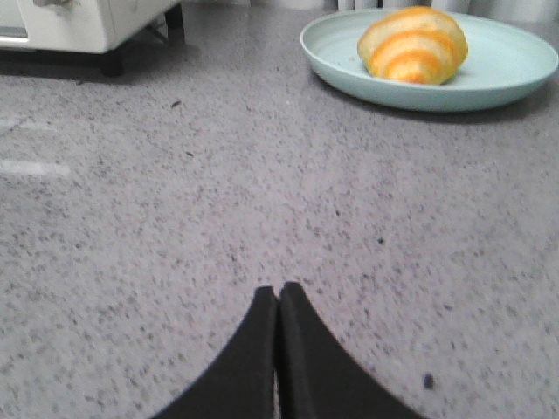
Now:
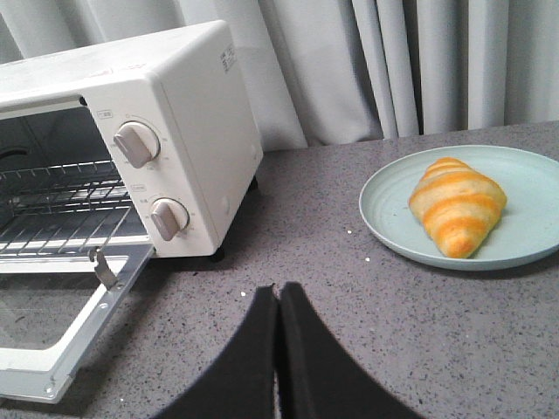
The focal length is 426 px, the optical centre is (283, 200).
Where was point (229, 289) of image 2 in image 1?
[120, 100]
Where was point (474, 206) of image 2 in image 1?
[434, 43]
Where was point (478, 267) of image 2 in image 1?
[426, 103]
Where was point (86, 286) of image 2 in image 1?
out of view
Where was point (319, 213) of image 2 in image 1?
[251, 54]
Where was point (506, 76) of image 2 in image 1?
out of view
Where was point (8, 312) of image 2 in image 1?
out of view
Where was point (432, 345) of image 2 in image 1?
[361, 167]
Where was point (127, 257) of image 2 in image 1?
out of view
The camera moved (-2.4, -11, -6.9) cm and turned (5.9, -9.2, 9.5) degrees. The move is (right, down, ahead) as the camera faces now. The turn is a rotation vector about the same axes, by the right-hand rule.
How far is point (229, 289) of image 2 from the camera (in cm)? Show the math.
In image 1: (120, 100)
Lens distortion: small
Corrected for the turn = (120, 100) rotated by (-5.9, 9.2, -9.5) degrees = (186, 170)
Disparity in y = 170 - 289 = -119 px
Pixels from centre = 170 - 200 = -30 px
Depth = (focal length × move down - pixels from centre × move ahead) / disparity = (426 × (-11) - (-30) × (-6.9)) / (-119) = (-4686 - 207) / (-119) = -4893 / (-119) = 41.1 cm
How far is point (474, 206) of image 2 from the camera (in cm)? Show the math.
In image 1: (434, 43)
Lens distortion: small
Corrected for the turn = (434, 43) rotated by (-5.9, 9.2, -9.5) degrees = (483, 53)
Disparity in y = 53 - 206 = -153 px
Pixels from centre = 53 - 200 = -147 px
Depth = (focal length × move down - pixels from centre × move ahead) / disparity = (426 × (-11) - (-147) × (-6.9)) / (-153) = (-4686 - 1014.3) / (-153) = -5700.3 / (-153) = 37.3 cm
